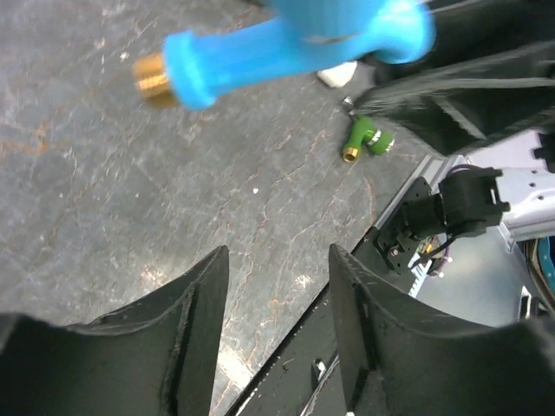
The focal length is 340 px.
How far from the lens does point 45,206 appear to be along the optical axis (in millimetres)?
284

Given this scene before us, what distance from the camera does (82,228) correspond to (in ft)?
0.969

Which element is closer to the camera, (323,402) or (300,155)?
(323,402)

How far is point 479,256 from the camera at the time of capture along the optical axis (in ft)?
2.199

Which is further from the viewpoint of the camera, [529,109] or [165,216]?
[165,216]

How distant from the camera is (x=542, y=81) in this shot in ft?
0.466

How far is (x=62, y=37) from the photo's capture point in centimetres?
32.6

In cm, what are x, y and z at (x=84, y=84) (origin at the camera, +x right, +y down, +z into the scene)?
(-19.3, -12.1, 32.7)

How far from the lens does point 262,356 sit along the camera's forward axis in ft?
1.183

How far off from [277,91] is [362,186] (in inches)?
7.48

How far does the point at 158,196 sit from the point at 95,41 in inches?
6.81

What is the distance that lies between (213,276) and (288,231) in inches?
12.34

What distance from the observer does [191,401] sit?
0.084m

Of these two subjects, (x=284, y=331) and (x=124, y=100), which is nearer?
(x=124, y=100)

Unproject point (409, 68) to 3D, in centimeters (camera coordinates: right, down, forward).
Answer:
(5.5, -6.0, 14.5)

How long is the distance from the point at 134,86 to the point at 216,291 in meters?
0.317

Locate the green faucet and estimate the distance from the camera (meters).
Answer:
(364, 139), 0.541 meters

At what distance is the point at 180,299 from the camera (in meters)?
0.086
